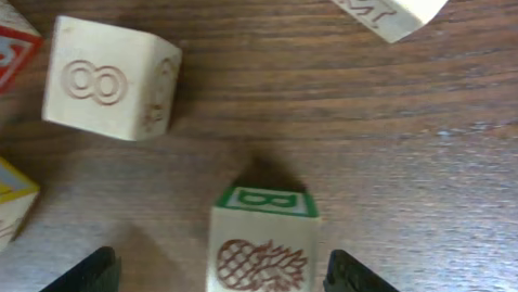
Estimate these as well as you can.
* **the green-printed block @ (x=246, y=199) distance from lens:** 10.9 centimeters.
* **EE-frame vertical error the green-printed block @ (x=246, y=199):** 0.9 centimeters up.
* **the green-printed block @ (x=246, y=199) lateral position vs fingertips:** 0.8 centimeters to the right.
